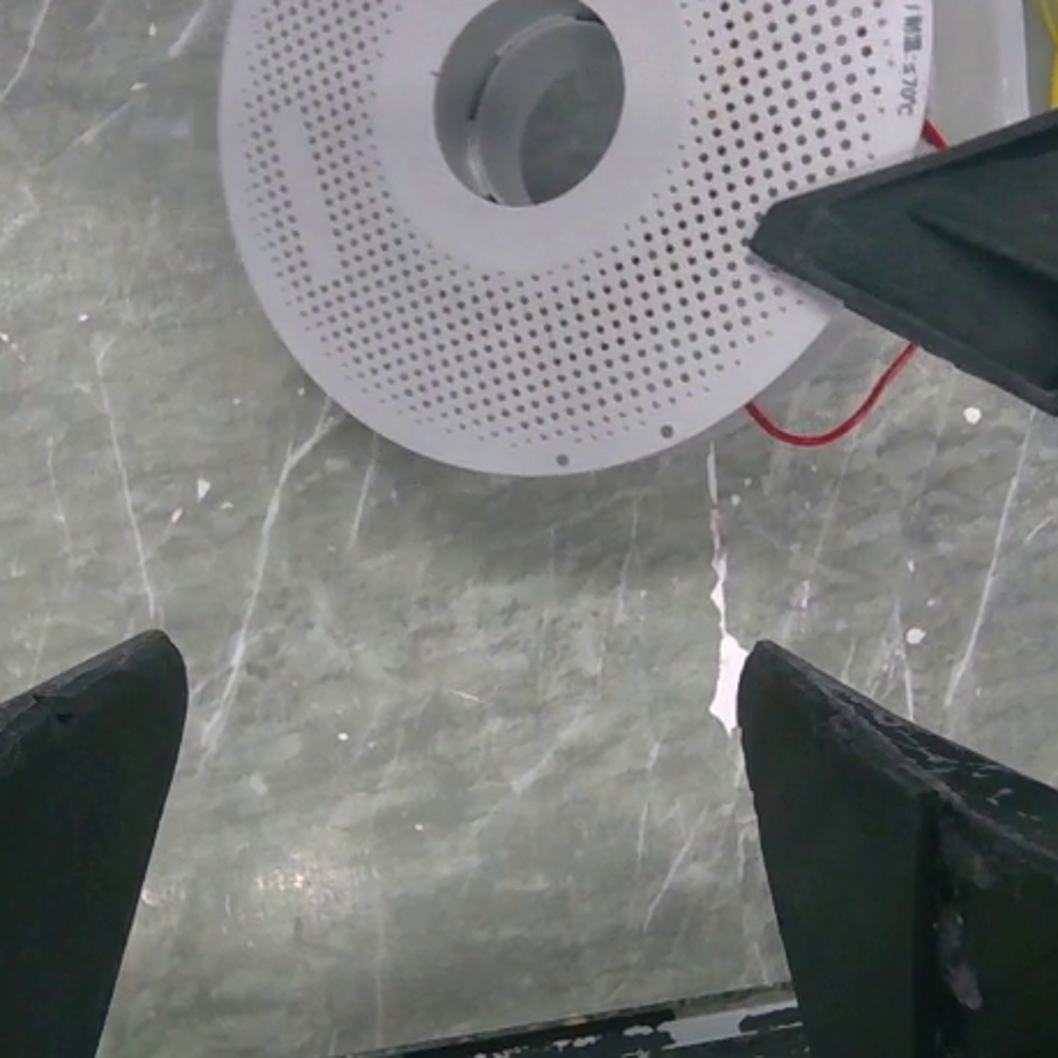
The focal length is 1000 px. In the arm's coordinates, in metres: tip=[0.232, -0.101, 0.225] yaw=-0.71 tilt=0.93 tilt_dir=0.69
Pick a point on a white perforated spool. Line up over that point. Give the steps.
White perforated spool: pixel (540, 339)
Spot straight below the gripper: (356, 595)
Gap right in the picture ~ 0.039 m
Gap up in the picture ~ 0.072 m
Picture right, in the arm's axes = (cos(yaw), sin(yaw)) = (cos(-0.71), sin(-0.71)) = (0.758, -0.652)
Picture up, in the arm's axes = (-sin(yaw), cos(yaw)) = (0.652, 0.758)
Move = gap right * picture right + gap up * picture up = 0.039 * (0.758, -0.652) + 0.072 * (0.652, 0.758) = (0.077, 0.029) m
New position = tip + move = (0.232, -0.101) + (0.077, 0.029) = (0.309, -0.072) m
Distance to move = sqrt(0.077**2 + 0.029**2) = 0.082 m
Lined up to begin with (within 0.02 m)? 0.082 >= 0.02, so no
